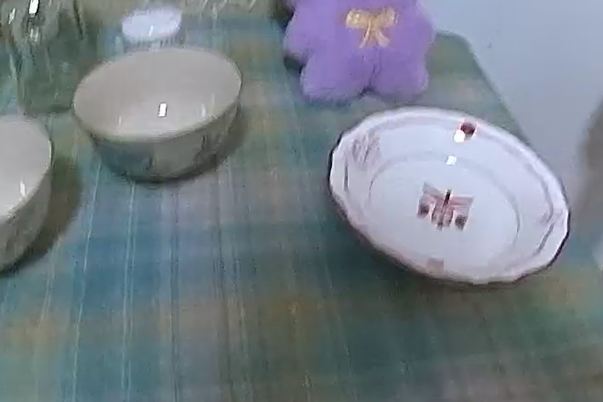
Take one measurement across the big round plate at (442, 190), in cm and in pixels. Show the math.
Real size: about 17.5 cm
Opposite edges: (332, 154), (564, 238)
Size in the image = sqrt((564 - 332)^2 + (238 - 154)^2) = 247 px
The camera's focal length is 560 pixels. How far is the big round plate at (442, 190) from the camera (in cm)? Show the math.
Distance from the camera = focal length * real size / size in the image = 560 * 17.5 / 247 = 39.7 cm
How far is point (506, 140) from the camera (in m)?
0.424
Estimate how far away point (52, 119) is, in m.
0.465
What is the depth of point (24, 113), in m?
0.469
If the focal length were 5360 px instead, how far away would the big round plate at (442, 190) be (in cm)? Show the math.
Distance from the camera = focal length * real size / size in the image = 5360 * 17.5 / 247 = 379.8 cm
